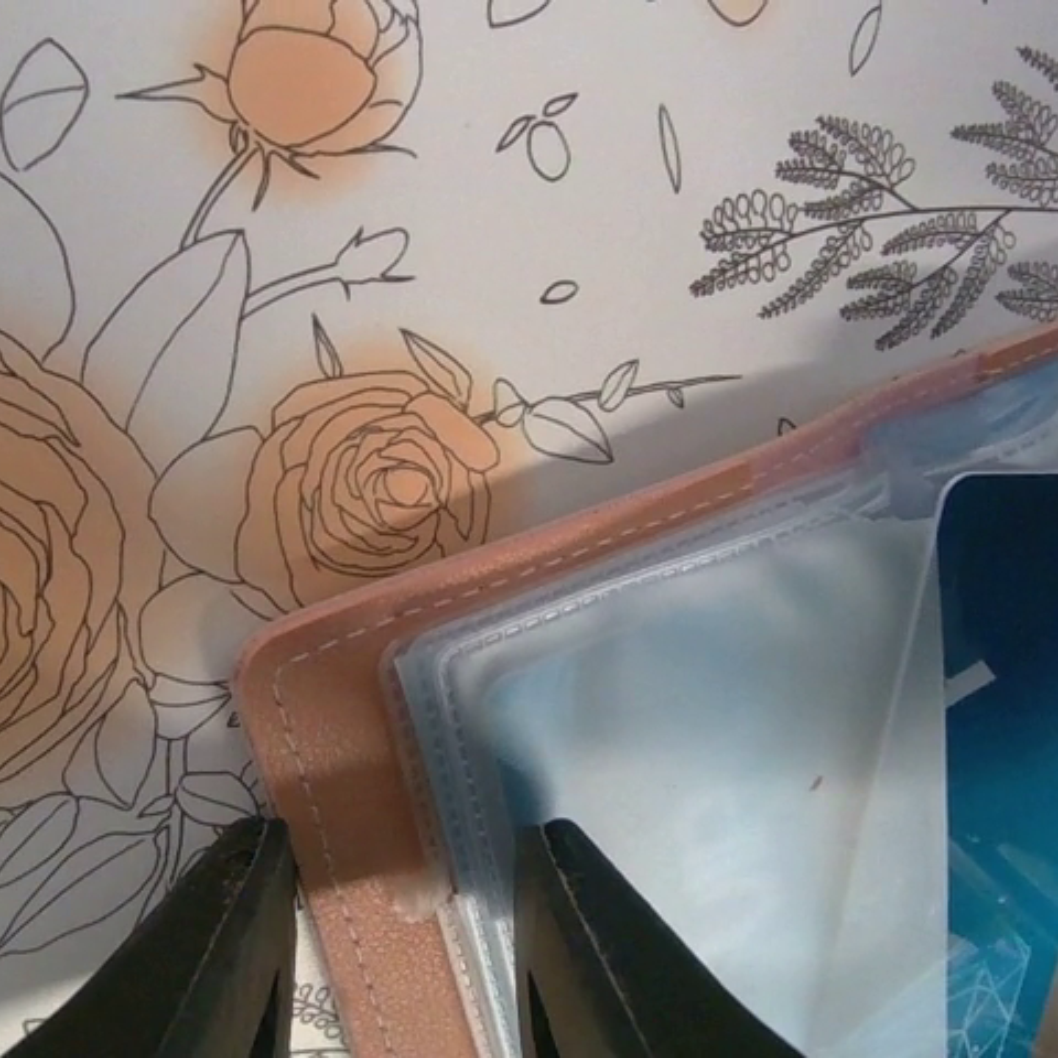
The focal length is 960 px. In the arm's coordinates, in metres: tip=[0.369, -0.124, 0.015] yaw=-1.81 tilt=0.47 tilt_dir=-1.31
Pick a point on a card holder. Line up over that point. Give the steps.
Card holder: pixel (1028, 406)
Going straight down, the gripper lands at: (404, 863)
Offset right in the image ≈ 0.087 m
Offset up in the image ≈ 0.042 m
Image right, in the arm's axes = (cos(yaw), sin(yaw)) = (cos(-1.81), sin(-1.81)) = (-0.237, -0.972)
Image up, in the arm's axes = (-sin(yaw), cos(yaw)) = (0.972, -0.237)
Move = offset right × image right + offset up × image up = 0.087 × (-0.237, -0.972) + 0.042 × (0.972, -0.237) = (0.020, -0.095) m
Target = tip + move = (0.369, -0.124) + (0.020, -0.095) = (0.389, -0.219) m
Length of the move = √(0.020² + (-0.095)²) = 0.097 m
Lined up before the move (within 0.02 m)? 0.097 ≥ 0.02, so no
